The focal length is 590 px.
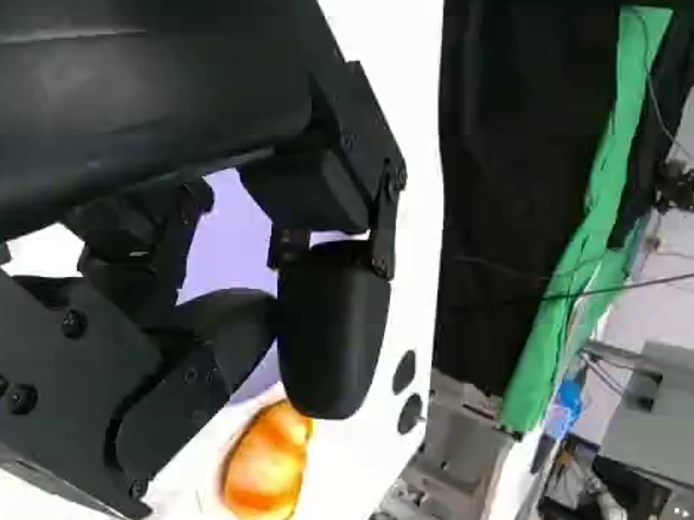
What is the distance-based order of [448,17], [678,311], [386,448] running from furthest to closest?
1. [678,311]
2. [448,17]
3. [386,448]

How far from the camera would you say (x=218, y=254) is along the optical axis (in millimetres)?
362

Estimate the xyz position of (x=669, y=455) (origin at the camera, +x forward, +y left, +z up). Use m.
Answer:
(1.190, -0.652, -0.399)

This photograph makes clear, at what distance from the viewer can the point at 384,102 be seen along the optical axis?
499mm

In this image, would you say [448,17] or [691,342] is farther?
[691,342]

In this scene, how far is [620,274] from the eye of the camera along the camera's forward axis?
1.36 metres

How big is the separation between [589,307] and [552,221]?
33.9 centimetres

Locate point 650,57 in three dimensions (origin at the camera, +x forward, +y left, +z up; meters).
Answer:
(0.891, -0.449, 0.303)

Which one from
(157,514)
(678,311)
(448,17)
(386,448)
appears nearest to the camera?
(157,514)

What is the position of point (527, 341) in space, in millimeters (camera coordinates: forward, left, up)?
(971, -295, -135)

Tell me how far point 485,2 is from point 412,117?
393 millimetres

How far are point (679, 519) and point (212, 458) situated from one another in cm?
265.7

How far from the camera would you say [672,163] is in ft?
4.03

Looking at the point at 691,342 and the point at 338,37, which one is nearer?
the point at 338,37

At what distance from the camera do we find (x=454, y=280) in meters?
1.00

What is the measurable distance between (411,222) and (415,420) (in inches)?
11.79

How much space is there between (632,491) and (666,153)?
1.30 metres

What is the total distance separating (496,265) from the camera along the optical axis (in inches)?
37.83

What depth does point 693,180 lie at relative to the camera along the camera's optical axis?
1151mm

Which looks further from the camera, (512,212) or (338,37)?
(512,212)

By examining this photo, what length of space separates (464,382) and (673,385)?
0.61m

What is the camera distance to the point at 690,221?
1.67 metres

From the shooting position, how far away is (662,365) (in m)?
1.38
